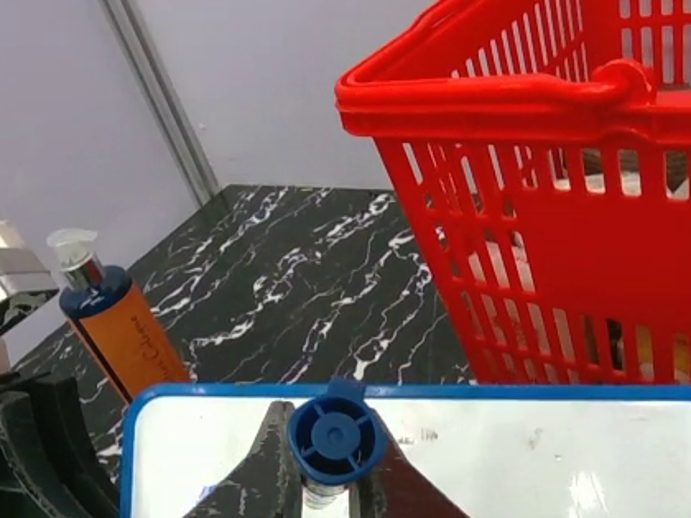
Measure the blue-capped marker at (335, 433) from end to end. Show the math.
Actual size ≈ 1.4 cm
Edge pixels: (293, 453), (376, 415)
Size in the image = √((376 - 293)² + (453 - 415)²) = 91 px
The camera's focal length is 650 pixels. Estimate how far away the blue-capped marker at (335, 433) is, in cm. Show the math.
Distance from the camera = focal length · actual size / size in the image = 650 · 1.4 / 91 = 10.0 cm
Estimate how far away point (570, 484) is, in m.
0.238
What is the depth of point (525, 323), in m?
0.372
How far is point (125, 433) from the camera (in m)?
0.297
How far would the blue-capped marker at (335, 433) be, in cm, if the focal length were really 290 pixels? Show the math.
Distance from the camera = focal length · actual size / size in the image = 290 · 1.4 / 91 = 4.5 cm
